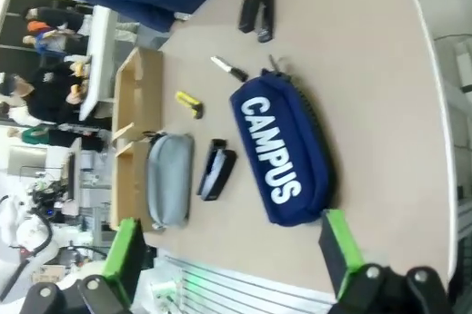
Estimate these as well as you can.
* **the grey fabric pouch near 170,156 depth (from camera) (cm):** 70.3
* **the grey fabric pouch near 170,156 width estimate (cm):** 9.6
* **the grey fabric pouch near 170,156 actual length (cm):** 20.4
